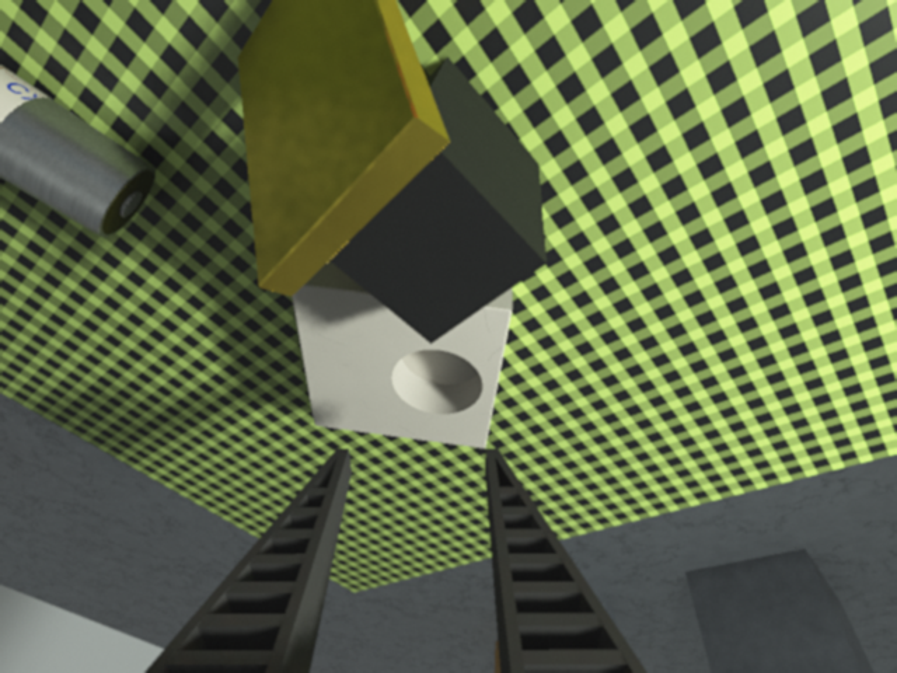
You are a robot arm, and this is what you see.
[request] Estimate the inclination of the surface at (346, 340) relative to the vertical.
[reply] ~90 deg.
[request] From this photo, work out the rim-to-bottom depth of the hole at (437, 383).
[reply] ~1.8 cm.
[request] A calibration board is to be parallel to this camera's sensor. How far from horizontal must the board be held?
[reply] ~41 deg.
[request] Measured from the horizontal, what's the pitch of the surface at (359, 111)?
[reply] ~60 deg.
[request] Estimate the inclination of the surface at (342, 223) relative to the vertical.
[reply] ~60 deg.
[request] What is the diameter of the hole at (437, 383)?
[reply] ~3.7 cm.
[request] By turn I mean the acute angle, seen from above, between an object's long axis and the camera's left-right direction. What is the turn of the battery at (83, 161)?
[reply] ~39 deg.
